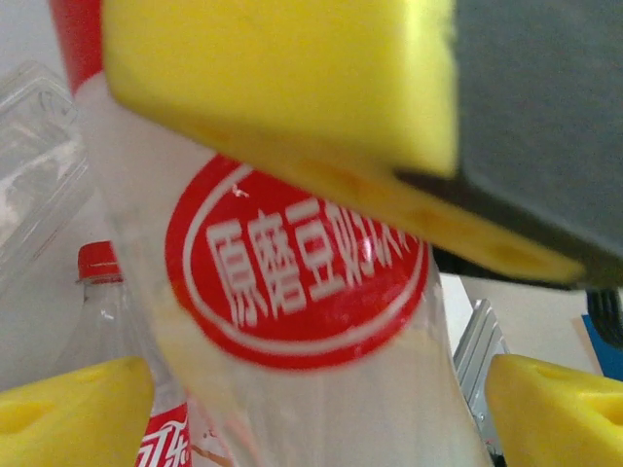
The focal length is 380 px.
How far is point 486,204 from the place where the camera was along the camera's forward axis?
0.106 ft

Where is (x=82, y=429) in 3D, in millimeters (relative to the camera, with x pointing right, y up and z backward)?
(-41, -35, -68)

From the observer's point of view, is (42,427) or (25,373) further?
(25,373)

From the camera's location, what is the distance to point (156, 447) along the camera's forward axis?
0.16 metres

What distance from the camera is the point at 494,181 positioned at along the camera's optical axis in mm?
31

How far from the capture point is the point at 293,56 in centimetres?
3.1

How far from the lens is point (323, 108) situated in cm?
3.1

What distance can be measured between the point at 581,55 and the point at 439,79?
1.3 cm

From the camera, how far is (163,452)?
0.534ft

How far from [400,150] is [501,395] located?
80 millimetres

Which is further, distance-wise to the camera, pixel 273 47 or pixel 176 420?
pixel 176 420

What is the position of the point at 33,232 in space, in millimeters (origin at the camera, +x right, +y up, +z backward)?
(-117, 0, -159)

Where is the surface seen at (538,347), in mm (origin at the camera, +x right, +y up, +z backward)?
(379, -192, -633)

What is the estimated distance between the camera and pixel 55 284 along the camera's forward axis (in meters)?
0.20

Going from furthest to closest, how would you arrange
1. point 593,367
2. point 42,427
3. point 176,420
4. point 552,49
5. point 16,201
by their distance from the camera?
point 593,367 > point 176,420 > point 16,201 > point 42,427 > point 552,49

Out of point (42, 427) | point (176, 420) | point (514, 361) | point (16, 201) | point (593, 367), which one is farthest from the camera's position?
point (593, 367)

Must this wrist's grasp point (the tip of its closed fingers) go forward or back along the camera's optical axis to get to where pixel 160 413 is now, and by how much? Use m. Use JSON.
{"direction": "forward", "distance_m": 0.074}

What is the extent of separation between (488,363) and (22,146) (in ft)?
2.06

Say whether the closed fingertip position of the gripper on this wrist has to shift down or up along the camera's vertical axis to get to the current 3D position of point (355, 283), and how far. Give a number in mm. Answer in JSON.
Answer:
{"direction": "up", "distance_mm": 27}

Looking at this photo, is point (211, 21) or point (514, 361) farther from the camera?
point (514, 361)

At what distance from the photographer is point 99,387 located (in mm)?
74

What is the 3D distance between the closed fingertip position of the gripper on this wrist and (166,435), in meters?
0.11

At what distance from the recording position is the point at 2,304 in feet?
0.60

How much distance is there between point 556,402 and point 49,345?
0.22 meters

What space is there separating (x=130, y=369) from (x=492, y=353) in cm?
63.9

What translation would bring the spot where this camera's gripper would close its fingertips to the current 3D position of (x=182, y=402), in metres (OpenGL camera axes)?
(-0.064, -0.047, -0.090)

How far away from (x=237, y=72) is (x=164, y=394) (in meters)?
0.18
